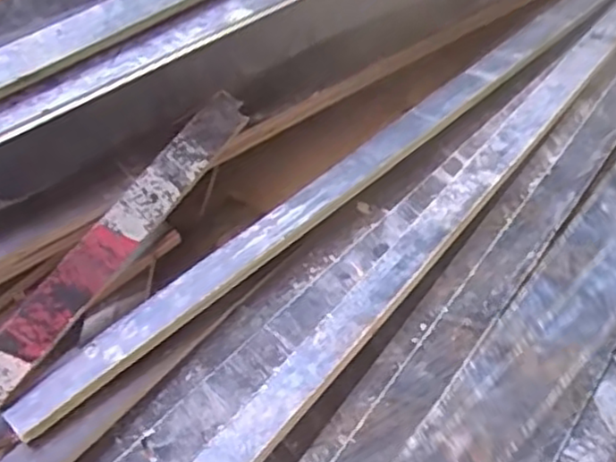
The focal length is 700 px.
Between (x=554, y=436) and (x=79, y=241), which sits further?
(x=79, y=241)

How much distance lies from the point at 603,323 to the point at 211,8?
640 millimetres

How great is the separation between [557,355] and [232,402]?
0.299m

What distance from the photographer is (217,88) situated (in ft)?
2.908

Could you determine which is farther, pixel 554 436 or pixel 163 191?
pixel 163 191

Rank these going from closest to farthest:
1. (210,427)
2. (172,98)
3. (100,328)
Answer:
(210,427) < (100,328) < (172,98)

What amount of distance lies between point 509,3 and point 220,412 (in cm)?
73.3

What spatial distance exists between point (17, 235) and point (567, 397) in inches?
23.32

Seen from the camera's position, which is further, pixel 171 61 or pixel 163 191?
pixel 171 61

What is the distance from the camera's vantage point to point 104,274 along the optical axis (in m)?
0.744

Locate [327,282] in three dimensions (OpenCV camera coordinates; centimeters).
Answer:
(2.1, 5.8, 76.3)

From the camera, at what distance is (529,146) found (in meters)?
0.881

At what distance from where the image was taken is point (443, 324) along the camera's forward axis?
27.86 inches

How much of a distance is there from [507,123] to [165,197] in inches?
17.28

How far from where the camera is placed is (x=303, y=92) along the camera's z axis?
916 millimetres

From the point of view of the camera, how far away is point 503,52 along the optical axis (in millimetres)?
1008

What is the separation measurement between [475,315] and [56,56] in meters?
0.586

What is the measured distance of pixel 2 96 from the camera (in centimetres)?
84.0

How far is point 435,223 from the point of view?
801mm

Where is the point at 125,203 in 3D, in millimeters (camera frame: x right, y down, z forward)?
(-201, -28, 783)

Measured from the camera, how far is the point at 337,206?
33.28 inches

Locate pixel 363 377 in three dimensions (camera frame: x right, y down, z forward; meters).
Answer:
(0.054, 0.145, 0.677)

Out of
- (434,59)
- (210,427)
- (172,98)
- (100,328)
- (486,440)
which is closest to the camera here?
(486,440)
